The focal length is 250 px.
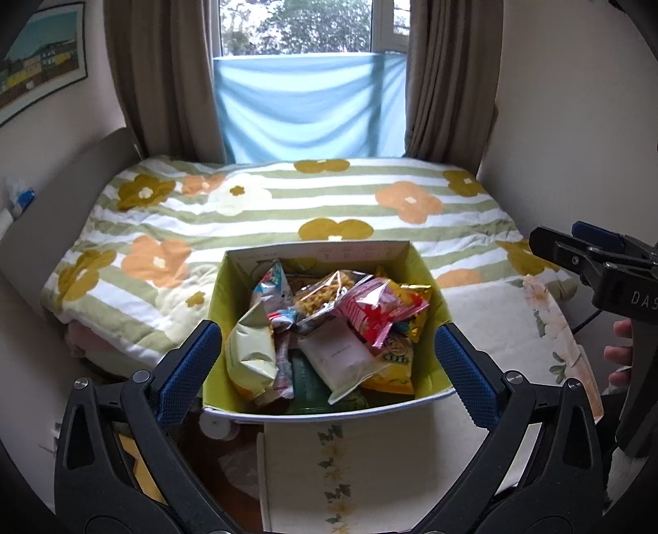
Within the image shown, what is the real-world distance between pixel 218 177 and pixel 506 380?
124.8cm

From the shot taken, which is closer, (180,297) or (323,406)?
(323,406)

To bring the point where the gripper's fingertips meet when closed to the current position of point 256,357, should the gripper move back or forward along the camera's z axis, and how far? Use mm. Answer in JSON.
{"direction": "forward", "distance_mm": 132}

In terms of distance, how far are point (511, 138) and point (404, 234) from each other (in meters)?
0.890

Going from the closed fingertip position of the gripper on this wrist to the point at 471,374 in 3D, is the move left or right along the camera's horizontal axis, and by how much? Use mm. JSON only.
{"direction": "right", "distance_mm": 55}

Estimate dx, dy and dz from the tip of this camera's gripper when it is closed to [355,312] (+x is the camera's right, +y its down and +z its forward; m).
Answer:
(0.034, 0.039, 0.177)

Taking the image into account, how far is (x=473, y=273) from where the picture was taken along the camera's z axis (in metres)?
0.691

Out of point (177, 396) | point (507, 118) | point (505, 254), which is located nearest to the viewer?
point (177, 396)

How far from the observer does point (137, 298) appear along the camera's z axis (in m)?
0.553

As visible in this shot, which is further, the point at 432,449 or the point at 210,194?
the point at 210,194

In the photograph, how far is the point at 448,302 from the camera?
0.452m

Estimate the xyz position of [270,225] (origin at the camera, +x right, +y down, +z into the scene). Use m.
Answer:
(-0.203, -0.097, 0.861)

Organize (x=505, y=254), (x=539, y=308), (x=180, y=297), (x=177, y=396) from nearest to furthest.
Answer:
1. (x=177, y=396)
2. (x=539, y=308)
3. (x=180, y=297)
4. (x=505, y=254)

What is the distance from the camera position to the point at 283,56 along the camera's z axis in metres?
1.012

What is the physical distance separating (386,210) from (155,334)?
0.876m

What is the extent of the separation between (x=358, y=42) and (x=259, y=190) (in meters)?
1.015

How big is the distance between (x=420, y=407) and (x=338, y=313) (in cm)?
20.0

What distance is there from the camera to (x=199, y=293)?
2.101ft

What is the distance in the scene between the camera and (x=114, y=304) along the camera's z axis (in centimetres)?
49.4

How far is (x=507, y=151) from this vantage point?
40.50 inches

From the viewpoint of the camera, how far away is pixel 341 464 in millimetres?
258

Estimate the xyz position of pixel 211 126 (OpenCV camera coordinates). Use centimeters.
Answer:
(-61.4, -66.3, 110.1)

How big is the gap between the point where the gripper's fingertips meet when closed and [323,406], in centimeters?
19.5

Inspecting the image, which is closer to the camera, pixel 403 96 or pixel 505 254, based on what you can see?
pixel 505 254

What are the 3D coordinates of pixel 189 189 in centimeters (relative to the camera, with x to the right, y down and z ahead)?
(-62.6, -28.6, 99.0)

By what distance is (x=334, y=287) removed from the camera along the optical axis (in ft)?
1.062

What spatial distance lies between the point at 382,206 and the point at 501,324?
0.661 m
